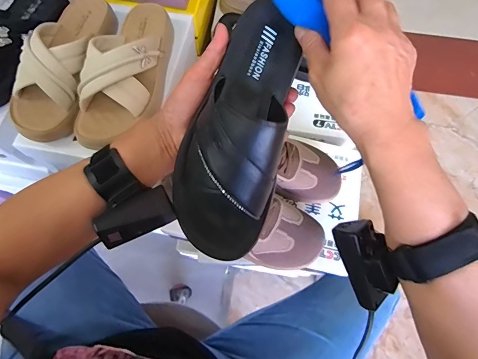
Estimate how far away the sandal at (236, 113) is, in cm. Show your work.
Opposite edges: (271, 0), (202, 253)
True size ≈ 22.7 cm
Apparent size = √((271 - 202)² + (253 - 0)²) = 262 px
Focal length ≈ 330 px
Depth = focal length · true size / apparent size = 330 · 22.7 / 262 = 28.6 cm
